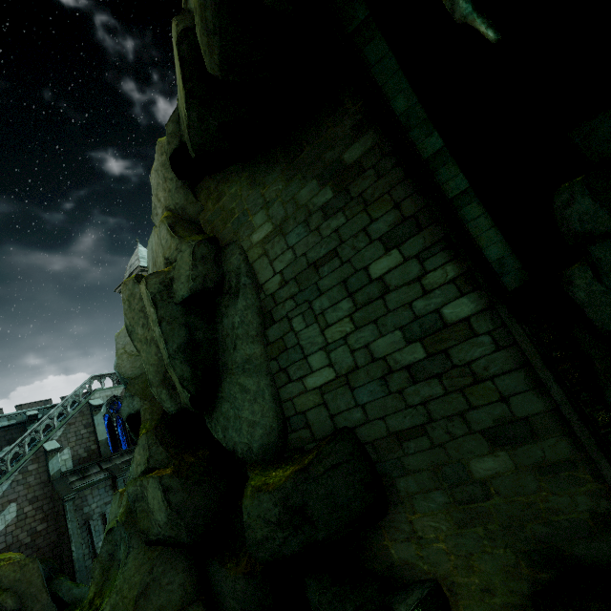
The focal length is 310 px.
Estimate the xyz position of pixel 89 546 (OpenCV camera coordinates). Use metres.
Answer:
(-13.80, 15.39, 19.50)

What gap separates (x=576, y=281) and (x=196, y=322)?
9.54 meters

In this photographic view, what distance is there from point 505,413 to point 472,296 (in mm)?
2461

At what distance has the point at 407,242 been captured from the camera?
23.9 feet

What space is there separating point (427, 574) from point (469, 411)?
3857 millimetres

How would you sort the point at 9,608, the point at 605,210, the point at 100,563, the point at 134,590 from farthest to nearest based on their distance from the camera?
the point at 9,608, the point at 100,563, the point at 134,590, the point at 605,210

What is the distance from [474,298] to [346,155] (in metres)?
4.92

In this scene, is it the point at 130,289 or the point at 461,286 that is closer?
the point at 461,286

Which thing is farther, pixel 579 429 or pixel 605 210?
pixel 579 429

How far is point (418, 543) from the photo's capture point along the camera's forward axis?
275 inches

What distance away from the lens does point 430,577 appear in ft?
22.4

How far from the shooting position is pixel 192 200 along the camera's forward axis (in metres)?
11.3

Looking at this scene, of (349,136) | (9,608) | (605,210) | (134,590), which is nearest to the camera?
(605,210)

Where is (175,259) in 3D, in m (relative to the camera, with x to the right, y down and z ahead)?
(-4.43, -1.57, 10.39)

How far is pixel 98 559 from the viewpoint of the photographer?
1116cm

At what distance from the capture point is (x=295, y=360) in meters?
8.87

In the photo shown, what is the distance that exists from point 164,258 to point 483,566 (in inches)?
472

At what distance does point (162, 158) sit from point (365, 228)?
907cm

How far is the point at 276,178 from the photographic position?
371 inches

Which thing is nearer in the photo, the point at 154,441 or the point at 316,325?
the point at 316,325

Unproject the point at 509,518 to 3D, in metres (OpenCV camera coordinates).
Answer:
(4.07, 4.26, 6.10)

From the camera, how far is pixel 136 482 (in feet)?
35.6

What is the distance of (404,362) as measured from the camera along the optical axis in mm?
7254
